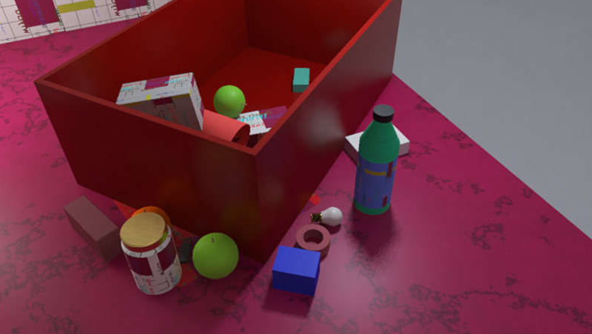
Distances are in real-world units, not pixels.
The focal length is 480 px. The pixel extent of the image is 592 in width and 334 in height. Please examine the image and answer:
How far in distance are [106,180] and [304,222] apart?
346 millimetres

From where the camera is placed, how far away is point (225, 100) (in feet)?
2.828

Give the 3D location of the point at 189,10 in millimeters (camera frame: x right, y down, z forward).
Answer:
(-225, -329, 994)

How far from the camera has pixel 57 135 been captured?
79.3 cm

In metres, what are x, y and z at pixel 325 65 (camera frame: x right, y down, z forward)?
(0.073, -0.251, 1.175)

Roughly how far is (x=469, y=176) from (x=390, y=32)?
13.42 inches

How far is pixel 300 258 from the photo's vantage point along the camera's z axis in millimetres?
684

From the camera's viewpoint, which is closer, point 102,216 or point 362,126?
point 102,216

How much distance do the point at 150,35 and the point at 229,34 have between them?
0.283m

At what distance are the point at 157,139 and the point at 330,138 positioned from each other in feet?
1.025

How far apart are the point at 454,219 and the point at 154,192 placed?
0.493 metres

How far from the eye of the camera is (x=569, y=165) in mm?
1872

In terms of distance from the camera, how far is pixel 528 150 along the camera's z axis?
1.939 metres

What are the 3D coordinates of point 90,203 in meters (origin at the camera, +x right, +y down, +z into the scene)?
(-0.331, 0.058, 0.757)

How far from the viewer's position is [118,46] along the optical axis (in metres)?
0.846

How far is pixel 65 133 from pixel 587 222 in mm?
1649

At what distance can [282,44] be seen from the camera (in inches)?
47.21

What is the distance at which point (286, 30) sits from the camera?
1168 millimetres

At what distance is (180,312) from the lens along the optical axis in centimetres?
67.1
